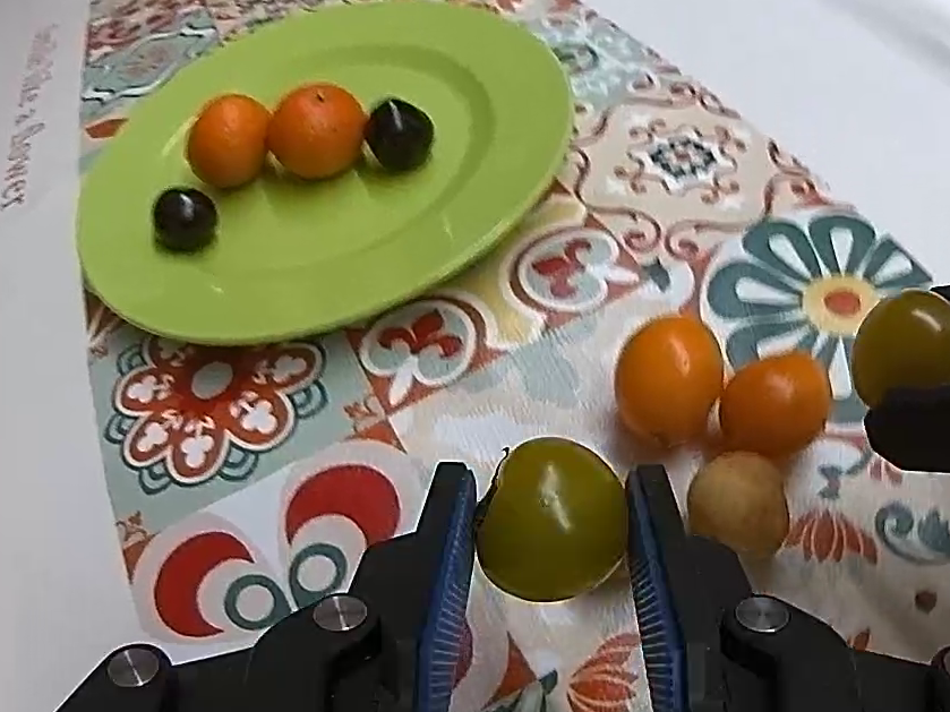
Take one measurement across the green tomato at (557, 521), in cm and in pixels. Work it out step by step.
Physical size ≈ 2.8 cm
Opposite edges: (532, 601), (581, 446)
Apparent size = sqrt((581 - 532)^2 + (601 - 446)^2) = 163 px
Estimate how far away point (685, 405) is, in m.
0.18
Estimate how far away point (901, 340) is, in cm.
12.9
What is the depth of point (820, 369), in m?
0.19
